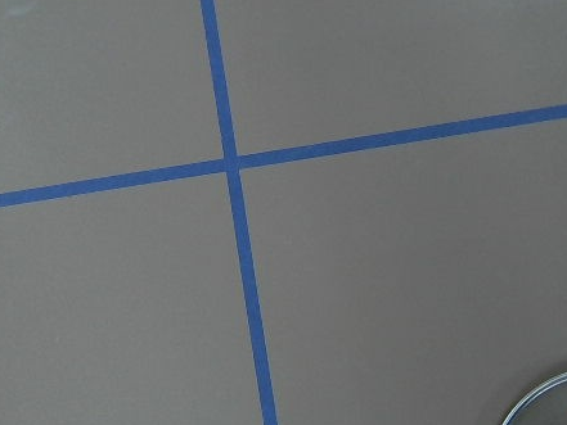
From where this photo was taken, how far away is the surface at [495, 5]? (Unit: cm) The depth is 45.0 cm.
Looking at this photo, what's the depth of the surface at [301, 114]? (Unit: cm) The depth is 44.8 cm.
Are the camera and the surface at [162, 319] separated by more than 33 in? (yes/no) No.
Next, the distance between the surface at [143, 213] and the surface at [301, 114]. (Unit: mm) Just about 139 mm.
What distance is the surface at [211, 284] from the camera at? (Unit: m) The surface at [211, 284] sits about 0.438 m away.
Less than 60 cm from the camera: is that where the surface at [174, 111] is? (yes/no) Yes.
